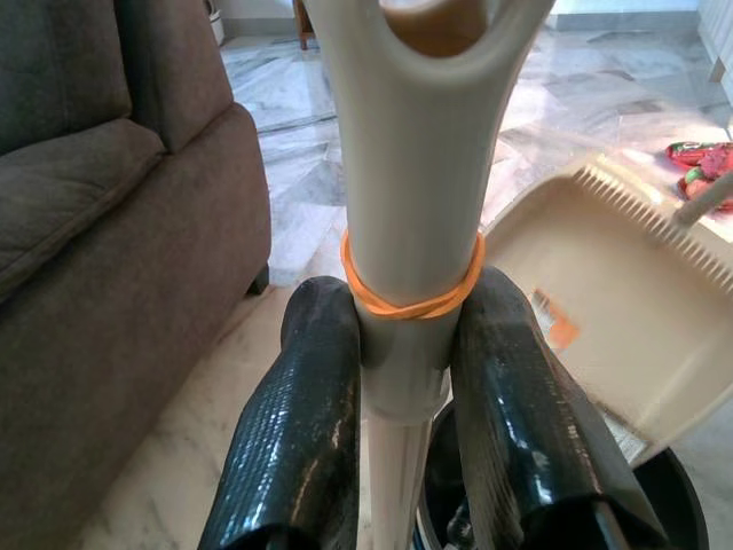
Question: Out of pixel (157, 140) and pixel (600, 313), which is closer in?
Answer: Pixel (600, 313).

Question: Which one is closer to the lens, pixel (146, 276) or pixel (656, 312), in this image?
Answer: Pixel (656, 312).

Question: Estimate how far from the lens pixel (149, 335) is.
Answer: About 72.1 cm.

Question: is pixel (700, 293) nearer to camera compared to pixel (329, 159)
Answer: Yes.

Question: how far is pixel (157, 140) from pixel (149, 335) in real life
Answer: About 30.0 cm.

